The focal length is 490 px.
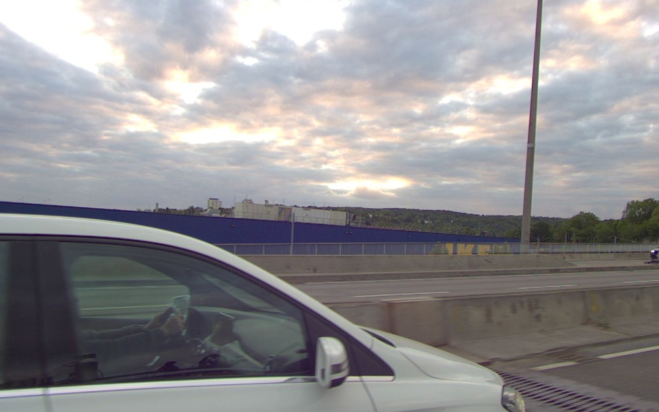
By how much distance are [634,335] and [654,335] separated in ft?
1.53

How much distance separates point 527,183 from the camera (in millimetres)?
47538

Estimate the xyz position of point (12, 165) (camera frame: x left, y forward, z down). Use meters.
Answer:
(16.01, 24.52, -1.92)

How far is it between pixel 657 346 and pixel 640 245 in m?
57.0

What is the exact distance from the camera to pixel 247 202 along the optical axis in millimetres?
72753

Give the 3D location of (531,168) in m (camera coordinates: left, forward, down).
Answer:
(-19.06, 47.60, -3.27)

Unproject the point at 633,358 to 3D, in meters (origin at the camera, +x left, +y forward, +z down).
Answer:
(-4.20, 6.77, 2.04)

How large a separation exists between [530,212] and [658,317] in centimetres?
3943

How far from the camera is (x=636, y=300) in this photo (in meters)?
9.91

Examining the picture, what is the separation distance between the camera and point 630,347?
24.8 ft

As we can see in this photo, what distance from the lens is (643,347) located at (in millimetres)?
7555

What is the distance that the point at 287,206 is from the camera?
257ft

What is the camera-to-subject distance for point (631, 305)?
32.0ft

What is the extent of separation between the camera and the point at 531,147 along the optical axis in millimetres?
47725

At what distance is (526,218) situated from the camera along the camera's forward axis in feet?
155

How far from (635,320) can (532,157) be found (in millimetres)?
40965
